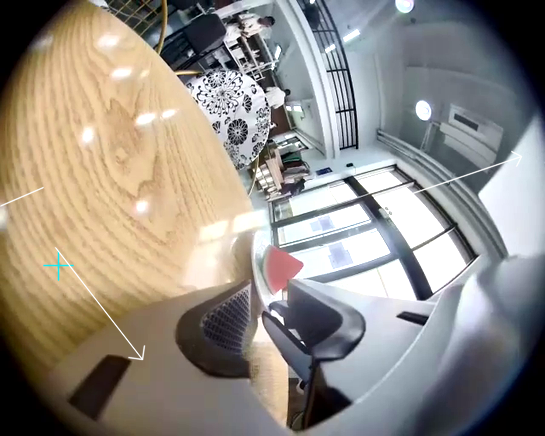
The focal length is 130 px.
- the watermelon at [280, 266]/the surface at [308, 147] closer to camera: The watermelon at [280, 266].
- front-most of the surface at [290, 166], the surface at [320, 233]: The surface at [320, 233].
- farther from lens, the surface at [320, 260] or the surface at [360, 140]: The surface at [360, 140].
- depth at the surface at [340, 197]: 3.02 meters.
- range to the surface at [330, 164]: 3.45 meters.
